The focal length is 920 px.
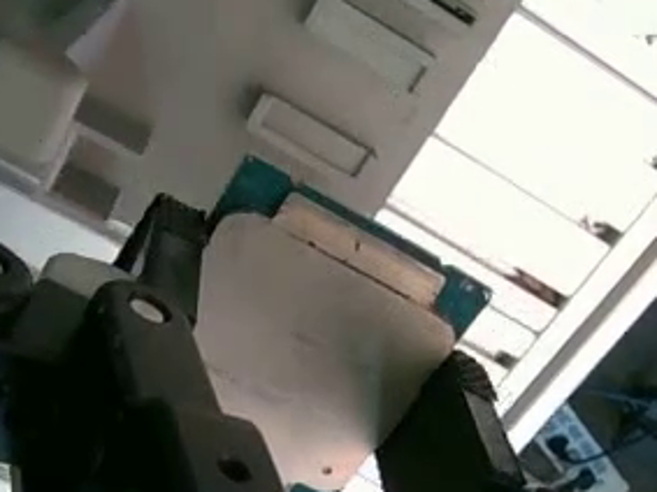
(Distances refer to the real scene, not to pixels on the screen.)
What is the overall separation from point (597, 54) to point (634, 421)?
114.0 cm

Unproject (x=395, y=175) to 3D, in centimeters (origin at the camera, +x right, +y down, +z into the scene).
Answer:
(3.0, -3.1, 42.8)

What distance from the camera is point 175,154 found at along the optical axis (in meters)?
0.415

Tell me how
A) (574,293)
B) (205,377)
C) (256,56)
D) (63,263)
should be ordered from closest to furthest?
(205,377)
(63,263)
(256,56)
(574,293)

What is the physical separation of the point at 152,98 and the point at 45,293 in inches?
11.97

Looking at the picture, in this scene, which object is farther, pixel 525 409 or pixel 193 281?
pixel 525 409

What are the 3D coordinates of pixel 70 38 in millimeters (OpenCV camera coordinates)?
(-86, -69, 309)

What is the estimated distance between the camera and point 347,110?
410 millimetres

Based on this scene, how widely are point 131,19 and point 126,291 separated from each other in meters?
0.304

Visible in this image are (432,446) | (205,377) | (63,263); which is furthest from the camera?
(432,446)

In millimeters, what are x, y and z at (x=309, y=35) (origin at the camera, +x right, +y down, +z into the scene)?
(-9, -87, 399)

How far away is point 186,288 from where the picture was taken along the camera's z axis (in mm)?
127

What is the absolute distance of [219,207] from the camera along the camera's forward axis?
141 millimetres

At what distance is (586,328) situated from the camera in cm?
47.2

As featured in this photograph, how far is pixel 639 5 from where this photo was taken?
0.415m

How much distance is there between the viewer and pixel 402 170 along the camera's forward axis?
427mm

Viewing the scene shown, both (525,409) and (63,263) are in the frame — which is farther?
(525,409)

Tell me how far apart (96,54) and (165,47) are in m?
0.037

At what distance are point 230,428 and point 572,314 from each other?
0.398m

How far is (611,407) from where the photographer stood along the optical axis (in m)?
1.446

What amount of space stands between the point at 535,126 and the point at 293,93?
11.1 centimetres

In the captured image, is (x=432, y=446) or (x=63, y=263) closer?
(x=63, y=263)

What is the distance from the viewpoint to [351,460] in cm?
15.7
